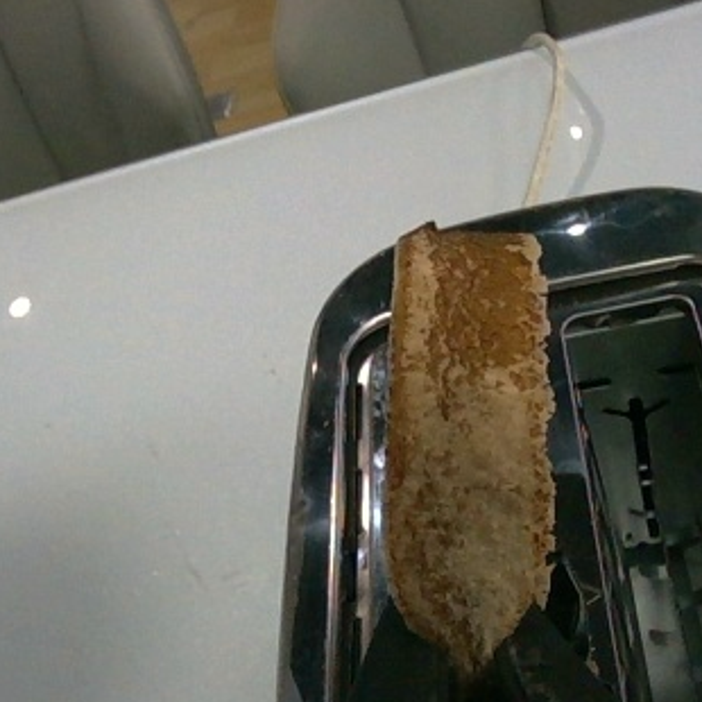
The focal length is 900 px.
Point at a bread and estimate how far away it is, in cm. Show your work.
Position in the image: (467, 465)
Endpoints: (388, 451), (546, 451)
Apparent size = 546 − 388 = 158 px
Physical size ≈ 1.6 cm
Depth = focal length × physical size / apparent size = 900 × 1.6 / 158 = 9.1 cm
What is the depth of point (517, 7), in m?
0.846
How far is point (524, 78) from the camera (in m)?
0.660
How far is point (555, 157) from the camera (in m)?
0.598
